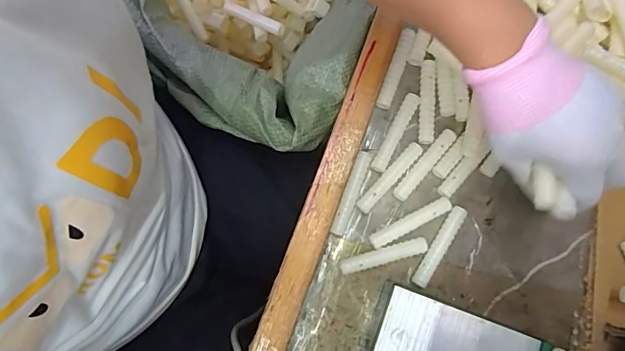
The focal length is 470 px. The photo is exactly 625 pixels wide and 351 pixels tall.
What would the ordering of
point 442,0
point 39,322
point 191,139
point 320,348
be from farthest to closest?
point 191,139
point 320,348
point 442,0
point 39,322

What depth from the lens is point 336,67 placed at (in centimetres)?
44.9

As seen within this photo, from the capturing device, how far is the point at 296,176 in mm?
491

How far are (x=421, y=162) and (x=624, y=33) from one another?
8.53 inches

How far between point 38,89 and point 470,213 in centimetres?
35.5

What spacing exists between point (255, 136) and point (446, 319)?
0.771ft

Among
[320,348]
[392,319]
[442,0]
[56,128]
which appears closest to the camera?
[56,128]

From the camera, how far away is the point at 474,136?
40.7 centimetres

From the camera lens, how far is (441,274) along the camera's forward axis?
0.418m

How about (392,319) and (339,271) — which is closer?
(392,319)

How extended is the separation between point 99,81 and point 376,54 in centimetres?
25.5

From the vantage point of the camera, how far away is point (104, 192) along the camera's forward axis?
0.898ft

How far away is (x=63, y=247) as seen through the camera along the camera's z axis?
271 mm

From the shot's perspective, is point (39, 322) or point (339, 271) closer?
point (39, 322)

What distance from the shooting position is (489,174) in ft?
1.420

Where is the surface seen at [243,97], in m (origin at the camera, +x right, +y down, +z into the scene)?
(-0.066, -0.074, 0.442)

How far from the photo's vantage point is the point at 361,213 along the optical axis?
0.426 metres

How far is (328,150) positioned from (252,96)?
92 mm

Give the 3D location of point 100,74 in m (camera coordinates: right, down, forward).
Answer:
(-0.119, -0.057, 0.261)

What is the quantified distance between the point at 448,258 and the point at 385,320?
9.6 cm

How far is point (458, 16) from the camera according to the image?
0.952ft

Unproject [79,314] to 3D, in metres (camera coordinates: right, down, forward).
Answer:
(-0.159, 0.095, 0.318)

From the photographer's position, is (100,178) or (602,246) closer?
(100,178)
